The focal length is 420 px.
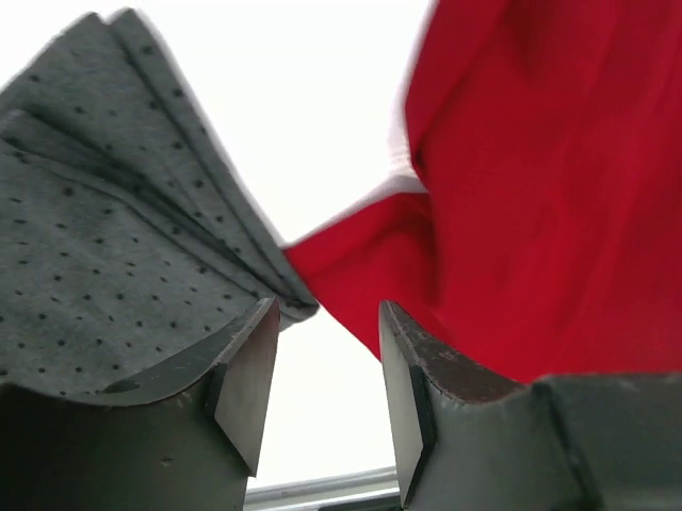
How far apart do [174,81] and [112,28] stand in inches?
1.28

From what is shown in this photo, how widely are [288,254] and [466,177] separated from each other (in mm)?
114

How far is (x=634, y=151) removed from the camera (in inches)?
8.61

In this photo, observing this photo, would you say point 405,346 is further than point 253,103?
No

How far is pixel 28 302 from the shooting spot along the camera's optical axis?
9.69 inches

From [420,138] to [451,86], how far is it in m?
0.029

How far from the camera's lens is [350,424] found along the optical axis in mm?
351

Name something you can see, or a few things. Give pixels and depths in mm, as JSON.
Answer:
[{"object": "grey skirt", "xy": [96, 266], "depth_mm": 233}, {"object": "red skirt", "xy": [533, 213], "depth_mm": 235}]

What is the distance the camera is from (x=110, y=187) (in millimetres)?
214

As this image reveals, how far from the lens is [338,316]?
280 millimetres

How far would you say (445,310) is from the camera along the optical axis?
26.8cm

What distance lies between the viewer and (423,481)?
0.077m

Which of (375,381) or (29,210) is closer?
(29,210)

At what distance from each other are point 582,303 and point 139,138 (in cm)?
28.1

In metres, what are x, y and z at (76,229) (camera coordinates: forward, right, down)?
(0.221, -0.143, -0.015)

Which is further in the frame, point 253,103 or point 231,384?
point 253,103

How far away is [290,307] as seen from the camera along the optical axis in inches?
10.35

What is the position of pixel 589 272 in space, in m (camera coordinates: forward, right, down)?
(0.256, 0.155, 0.009)
